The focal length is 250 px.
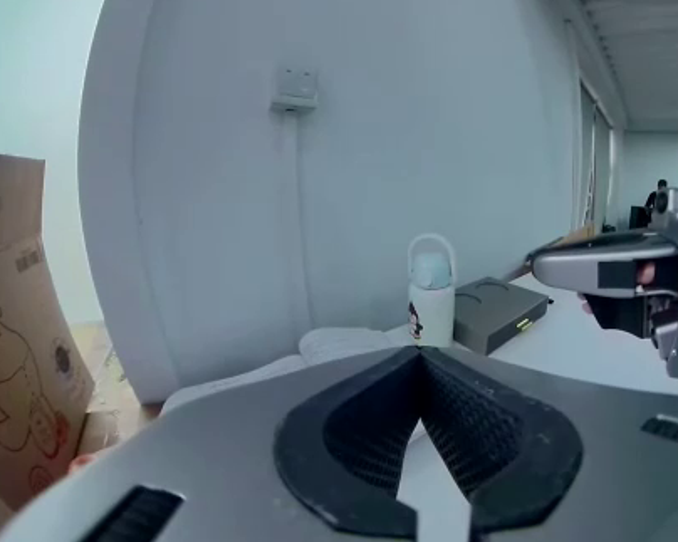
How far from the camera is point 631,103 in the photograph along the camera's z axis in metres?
1.563

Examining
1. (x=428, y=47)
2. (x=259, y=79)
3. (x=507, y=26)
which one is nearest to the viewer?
(x=259, y=79)

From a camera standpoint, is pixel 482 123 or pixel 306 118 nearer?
pixel 306 118

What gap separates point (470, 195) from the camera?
0.687 metres

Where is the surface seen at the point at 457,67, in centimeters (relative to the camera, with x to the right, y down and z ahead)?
(31.5, -59.3, 53.2)

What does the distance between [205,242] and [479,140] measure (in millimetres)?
790

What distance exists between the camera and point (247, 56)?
36.2cm

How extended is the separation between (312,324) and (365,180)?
13.23 inches

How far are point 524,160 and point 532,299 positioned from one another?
725 millimetres

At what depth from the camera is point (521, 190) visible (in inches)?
32.56

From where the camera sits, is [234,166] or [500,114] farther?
[500,114]

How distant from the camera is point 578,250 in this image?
4.97 inches

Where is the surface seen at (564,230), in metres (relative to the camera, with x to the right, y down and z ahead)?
(1.471, -0.218, 1.227)

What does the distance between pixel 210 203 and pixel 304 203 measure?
0.170 metres

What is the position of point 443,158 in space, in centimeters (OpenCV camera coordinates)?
(27.9, -30.8, 60.4)

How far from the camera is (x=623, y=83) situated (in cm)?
127.6

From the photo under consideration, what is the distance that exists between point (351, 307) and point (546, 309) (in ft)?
1.491

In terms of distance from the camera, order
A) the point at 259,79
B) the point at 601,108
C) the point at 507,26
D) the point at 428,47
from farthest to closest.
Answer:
the point at 601,108
the point at 507,26
the point at 428,47
the point at 259,79

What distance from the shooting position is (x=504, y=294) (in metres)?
0.498

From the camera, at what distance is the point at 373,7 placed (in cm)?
39.6

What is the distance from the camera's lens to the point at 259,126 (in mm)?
417

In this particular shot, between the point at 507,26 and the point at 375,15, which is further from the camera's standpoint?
the point at 507,26

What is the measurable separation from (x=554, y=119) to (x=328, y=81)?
1.335 m
